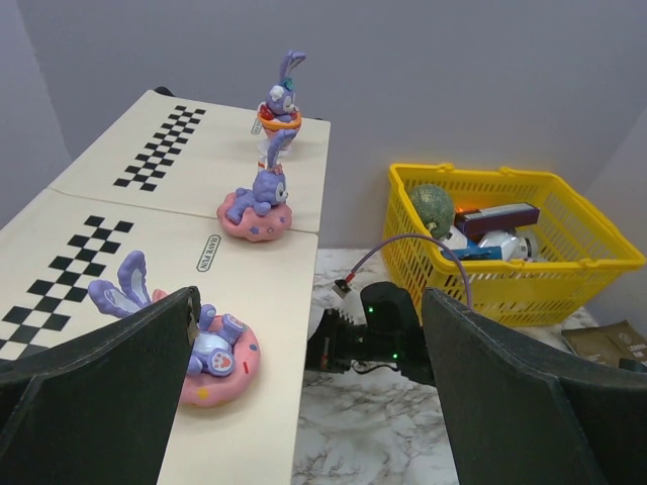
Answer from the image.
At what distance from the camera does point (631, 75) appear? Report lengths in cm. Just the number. 82.3
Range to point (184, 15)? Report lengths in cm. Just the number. 61.5
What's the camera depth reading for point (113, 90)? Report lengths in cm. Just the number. 67.0
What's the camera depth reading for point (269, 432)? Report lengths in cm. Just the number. 22.8
